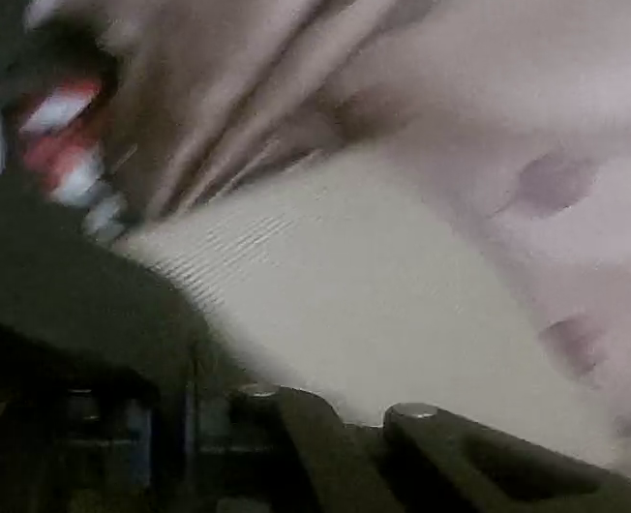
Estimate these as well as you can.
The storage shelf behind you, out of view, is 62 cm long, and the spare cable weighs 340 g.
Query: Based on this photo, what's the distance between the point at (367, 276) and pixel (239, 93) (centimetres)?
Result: Approx. 22.0 centimeters
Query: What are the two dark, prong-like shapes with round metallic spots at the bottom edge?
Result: Your gripper's fingers
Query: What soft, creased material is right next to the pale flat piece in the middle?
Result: Fabric
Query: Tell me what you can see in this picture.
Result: A blurry close-up shows a flat cream piece with fine ridges on one side, beside pinkish creased fabric with darker spots, with dark gripper fingers at the bottom and something red and white at the upper left.
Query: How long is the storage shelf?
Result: 62 cm
